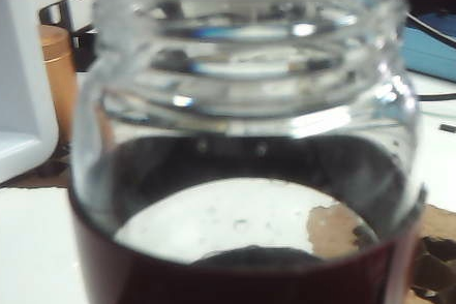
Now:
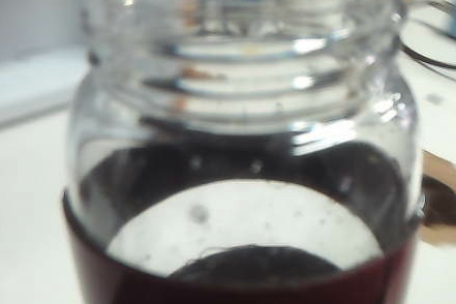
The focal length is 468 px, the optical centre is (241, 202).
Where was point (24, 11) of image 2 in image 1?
out of view
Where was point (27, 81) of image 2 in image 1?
out of view
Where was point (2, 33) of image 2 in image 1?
out of view
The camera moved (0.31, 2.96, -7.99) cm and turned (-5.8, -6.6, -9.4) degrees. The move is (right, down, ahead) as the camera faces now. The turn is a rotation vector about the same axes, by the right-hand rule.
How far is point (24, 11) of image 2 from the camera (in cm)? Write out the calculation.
Match in image 1: out of view, so can't triangulate
Depth ~ 31.7 cm
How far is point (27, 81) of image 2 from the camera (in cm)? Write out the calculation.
Match in image 1: out of view, so can't triangulate
Depth ~ 33.4 cm
